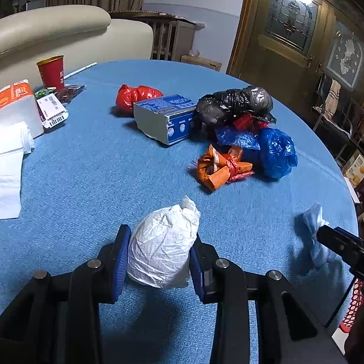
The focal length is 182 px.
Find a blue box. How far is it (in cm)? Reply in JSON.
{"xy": [166, 118], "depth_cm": 20.9}
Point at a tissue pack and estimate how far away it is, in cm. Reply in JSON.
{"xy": [9, 108], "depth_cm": 16.5}
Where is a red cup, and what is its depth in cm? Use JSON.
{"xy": [51, 71], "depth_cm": 30.0}
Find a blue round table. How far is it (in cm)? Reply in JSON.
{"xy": [103, 170], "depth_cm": 19.9}
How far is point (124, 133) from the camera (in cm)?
24.6
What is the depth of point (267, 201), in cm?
19.4
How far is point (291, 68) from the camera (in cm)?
149.0
